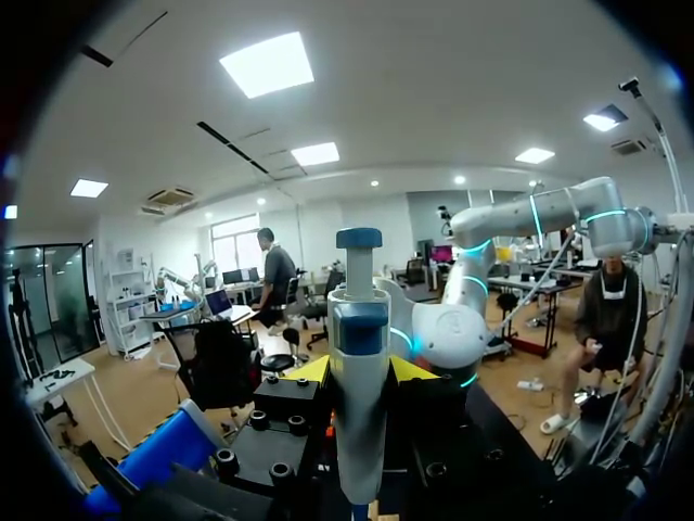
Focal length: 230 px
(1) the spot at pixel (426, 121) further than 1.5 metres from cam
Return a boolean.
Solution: True
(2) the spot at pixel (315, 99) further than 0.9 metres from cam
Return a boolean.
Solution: True
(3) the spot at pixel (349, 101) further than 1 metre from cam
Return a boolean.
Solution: True
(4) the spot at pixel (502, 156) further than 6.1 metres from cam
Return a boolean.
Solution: False
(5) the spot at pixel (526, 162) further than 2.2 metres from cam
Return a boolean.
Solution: True
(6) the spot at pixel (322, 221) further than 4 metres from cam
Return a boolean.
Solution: True
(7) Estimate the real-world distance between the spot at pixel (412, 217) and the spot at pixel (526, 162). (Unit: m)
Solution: 3.03 metres.
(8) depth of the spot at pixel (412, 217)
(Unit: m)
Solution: 5.35 metres.
